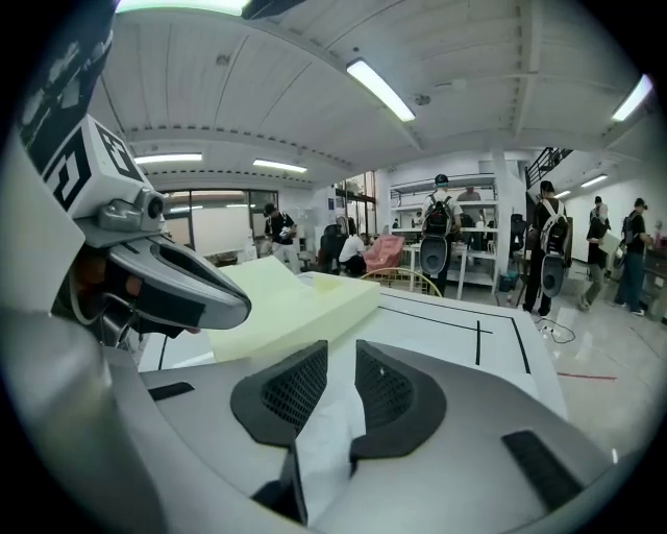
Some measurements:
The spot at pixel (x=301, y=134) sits 2.26 metres from the camera.
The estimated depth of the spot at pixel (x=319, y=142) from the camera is 2.61 metres.
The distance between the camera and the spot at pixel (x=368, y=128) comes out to 2.22 metres.
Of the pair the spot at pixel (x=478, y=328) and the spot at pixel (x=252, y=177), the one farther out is the spot at pixel (x=252, y=177).
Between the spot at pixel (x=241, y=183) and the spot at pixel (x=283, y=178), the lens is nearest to the spot at pixel (x=241, y=183).
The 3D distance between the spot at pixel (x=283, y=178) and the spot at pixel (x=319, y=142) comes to 2.19 metres.
